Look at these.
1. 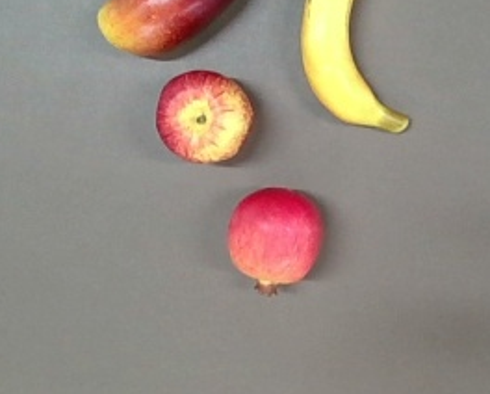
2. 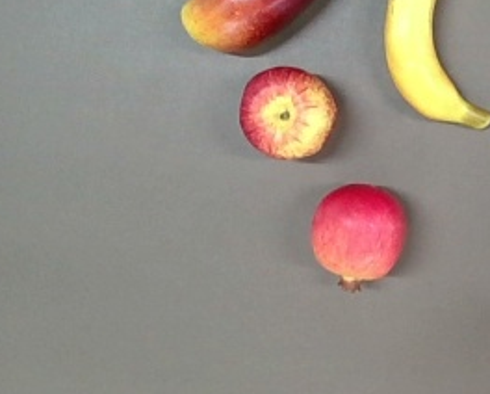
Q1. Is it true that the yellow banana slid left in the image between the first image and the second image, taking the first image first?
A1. No

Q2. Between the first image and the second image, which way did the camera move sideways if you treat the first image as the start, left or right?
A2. Left

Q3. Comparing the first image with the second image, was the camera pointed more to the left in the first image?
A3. No

